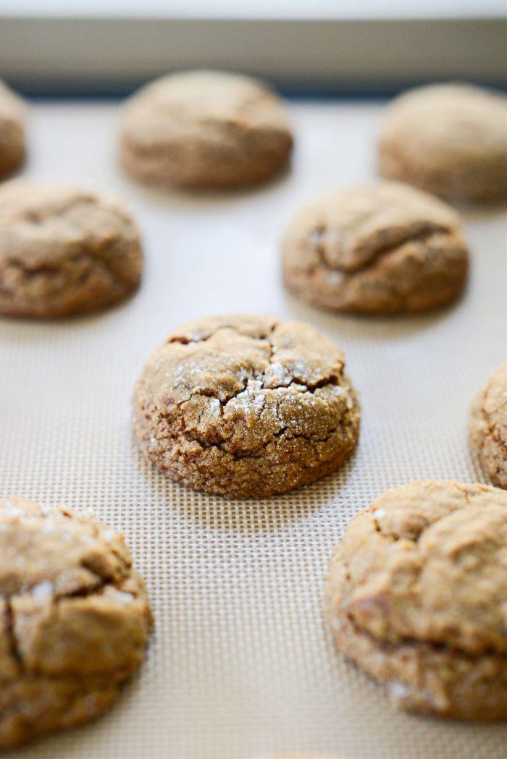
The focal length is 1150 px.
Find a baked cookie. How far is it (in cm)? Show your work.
Pixel: (246, 405)
Opposite edges: (134, 404), (358, 408)
Size in pixels = √((358 − 134)² + (408 − 404)²) = 224 px
Real size ≈ 6.4 cm
Distance = focal length × real size ÷ size in pixels = 1150 × 6.4 ÷ 224 = 32.9 cm
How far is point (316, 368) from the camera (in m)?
0.335
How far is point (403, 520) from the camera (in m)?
0.294
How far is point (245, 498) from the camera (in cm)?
32.4
